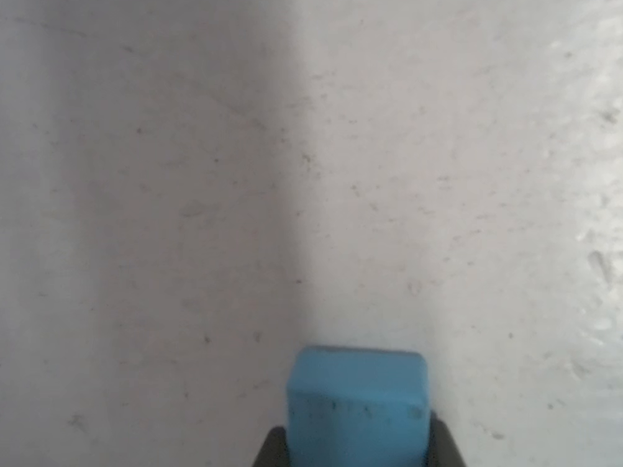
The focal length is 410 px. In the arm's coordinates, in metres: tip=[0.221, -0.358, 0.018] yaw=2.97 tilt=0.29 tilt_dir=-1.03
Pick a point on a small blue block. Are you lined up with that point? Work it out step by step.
Small blue block: pixel (358, 384)
Spot straight below the gripper: (331, 433)
Error right in the image ≈ 0.008 m
Error up in the image ≈ 0.021 m
Image right, in the arm's axes = (cos(yaw), sin(yaw)) = (cos(2.97), sin(2.97)) = (-0.985, 0.171)
Image up, in the arm's axes = (-sin(yaw), cos(yaw)) = (-0.171, -0.985)
Move = error right · image right + error up · image up = 0.008 · (-0.985, 0.171) + 0.021 · (-0.171, -0.985) = (-0.011, -0.019) m
Goal = tip + move = (0.221, -0.358) + (-0.011, -0.019) = (0.210, -0.377) m
Length of the move = √((-0.011)² + (-0.019)²) = 0.022 m
Lined up (within 0.02 m)? 0.022 ≥ 0.02, so no
